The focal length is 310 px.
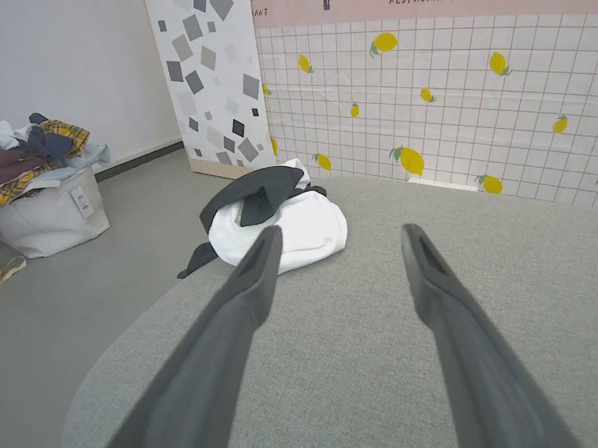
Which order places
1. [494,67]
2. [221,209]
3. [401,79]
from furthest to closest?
1. [401,79]
2. [494,67]
3. [221,209]

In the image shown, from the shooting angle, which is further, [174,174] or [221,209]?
[174,174]

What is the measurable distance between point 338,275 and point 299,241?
58 millimetres

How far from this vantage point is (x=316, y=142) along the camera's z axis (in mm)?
1184

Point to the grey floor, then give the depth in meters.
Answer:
(25,348), 0.840 meters

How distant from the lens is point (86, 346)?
832 mm

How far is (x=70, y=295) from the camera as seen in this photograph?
100.1 centimetres

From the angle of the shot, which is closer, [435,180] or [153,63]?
[435,180]

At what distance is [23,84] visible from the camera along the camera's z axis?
1.34 m

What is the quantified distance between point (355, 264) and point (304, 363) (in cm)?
13.0

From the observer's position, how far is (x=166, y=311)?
1.133ft

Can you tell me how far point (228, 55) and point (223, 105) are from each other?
0.21 m

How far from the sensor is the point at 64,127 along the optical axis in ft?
3.58

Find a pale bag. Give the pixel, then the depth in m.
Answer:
[47,214], 1.099 m

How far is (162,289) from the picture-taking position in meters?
0.97

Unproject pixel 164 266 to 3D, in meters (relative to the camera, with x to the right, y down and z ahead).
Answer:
(-0.448, 0.138, 1.070)

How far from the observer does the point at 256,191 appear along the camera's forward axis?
1.218 ft

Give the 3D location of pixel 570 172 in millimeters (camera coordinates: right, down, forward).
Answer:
(766, -147, 784)

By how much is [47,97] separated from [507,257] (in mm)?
1854
